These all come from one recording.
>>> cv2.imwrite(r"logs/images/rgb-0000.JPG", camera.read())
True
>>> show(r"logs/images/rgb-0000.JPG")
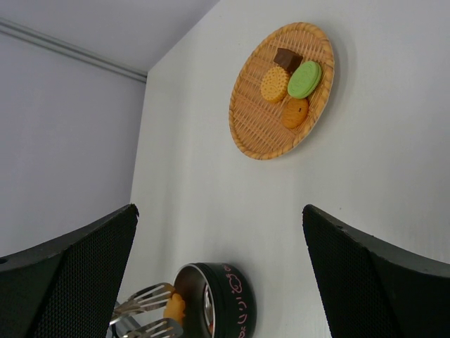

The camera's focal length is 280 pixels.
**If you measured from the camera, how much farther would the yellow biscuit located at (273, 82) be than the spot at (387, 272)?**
0.288 metres

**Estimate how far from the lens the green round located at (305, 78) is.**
0.311 metres

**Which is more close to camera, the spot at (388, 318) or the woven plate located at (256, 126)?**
The spot at (388, 318)

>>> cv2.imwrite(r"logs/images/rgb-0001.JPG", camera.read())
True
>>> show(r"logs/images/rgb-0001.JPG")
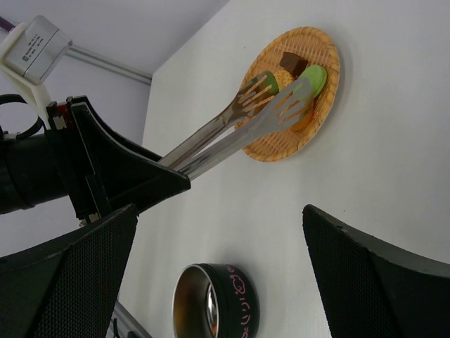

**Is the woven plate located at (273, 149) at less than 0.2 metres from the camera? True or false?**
False

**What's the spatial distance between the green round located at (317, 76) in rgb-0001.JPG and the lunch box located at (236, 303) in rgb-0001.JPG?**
0.281 metres

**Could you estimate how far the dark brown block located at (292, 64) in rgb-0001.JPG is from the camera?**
0.347 metres

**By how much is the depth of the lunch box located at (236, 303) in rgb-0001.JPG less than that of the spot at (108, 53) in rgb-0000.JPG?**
0.510 metres

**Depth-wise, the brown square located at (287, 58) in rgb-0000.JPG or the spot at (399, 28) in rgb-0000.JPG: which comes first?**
The spot at (399, 28) in rgb-0000.JPG

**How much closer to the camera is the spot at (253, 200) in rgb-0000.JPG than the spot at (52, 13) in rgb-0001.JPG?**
0.303 metres

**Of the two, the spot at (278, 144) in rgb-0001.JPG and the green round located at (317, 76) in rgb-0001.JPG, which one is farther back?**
The spot at (278, 144) in rgb-0001.JPG

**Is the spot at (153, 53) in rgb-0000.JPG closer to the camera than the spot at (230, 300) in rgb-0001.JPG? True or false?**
False

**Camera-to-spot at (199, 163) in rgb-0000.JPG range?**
0.526 metres

